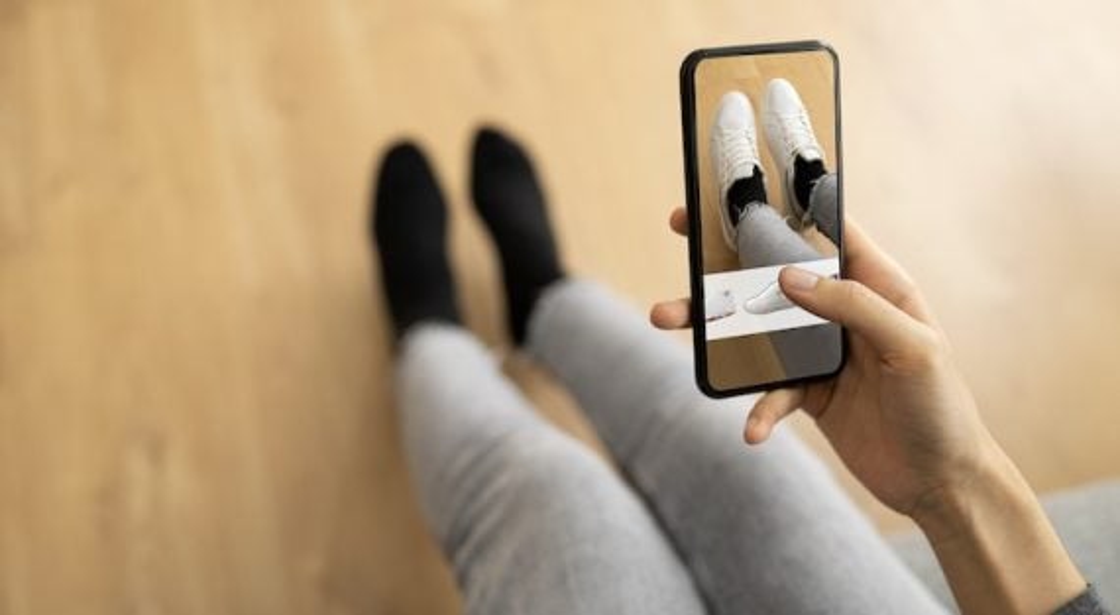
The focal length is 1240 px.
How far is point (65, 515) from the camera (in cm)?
130.7
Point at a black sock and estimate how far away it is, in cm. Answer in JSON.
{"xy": [513, 224], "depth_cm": 144.8}
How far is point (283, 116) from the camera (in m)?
1.51
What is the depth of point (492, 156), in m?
1.49
